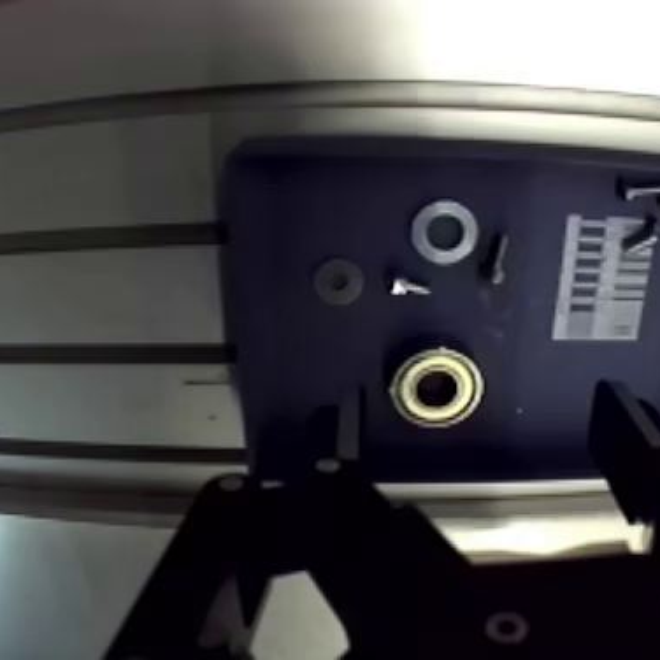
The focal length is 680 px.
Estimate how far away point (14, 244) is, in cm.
24.9
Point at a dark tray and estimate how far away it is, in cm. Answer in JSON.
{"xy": [325, 195], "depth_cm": 23.0}
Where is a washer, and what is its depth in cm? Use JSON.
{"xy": [441, 209], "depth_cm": 22.9}
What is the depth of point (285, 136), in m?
0.226
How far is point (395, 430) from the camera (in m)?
0.270
